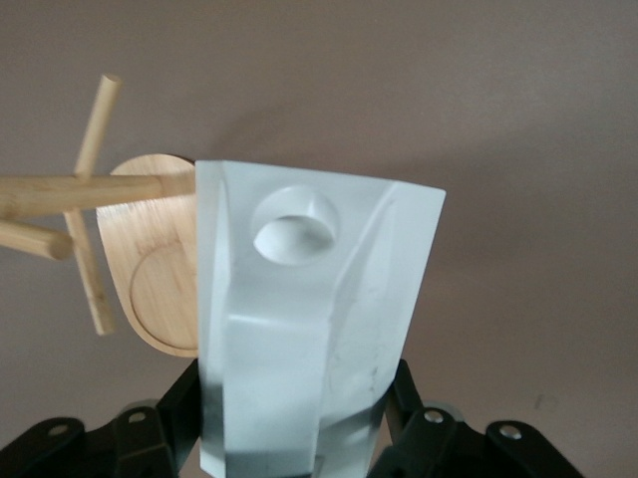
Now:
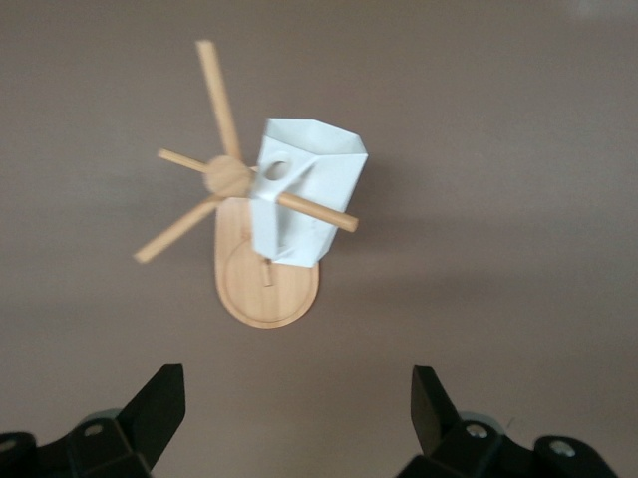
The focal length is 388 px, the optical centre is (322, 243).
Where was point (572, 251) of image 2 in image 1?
[575, 168]
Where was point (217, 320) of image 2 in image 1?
[143, 356]
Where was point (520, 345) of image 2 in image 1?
[529, 304]
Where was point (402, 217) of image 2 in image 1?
hidden
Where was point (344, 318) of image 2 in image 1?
hidden
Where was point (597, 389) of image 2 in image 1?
out of view
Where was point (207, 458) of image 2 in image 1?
out of view
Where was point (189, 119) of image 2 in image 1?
[31, 120]
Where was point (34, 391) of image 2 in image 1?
out of view
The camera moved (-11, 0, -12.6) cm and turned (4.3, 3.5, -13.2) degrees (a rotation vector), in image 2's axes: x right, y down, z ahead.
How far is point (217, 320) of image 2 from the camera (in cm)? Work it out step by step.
In image 1: (143, 356)
Lens distortion: small
With the camera's turn undone = (143, 356) rotated by (-4.3, -3.5, 13.2) degrees = (83, 343)
Shift in x = 83 − 217 = -134 px
Pixels from centre = 83 − 322 = -239 px
Depth = (focal length × move right − pixels from centre × move ahead) / shift = (388 × (-11) − (-239) × (-12.6)) / (-134) = (-4268 − 3011.4) / (-134) = -7279.4 / (-134) = 54.3 cm
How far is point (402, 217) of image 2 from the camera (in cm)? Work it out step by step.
In image 1: hidden, so can't triangulate
Depth by eye ≈ 53.4 cm
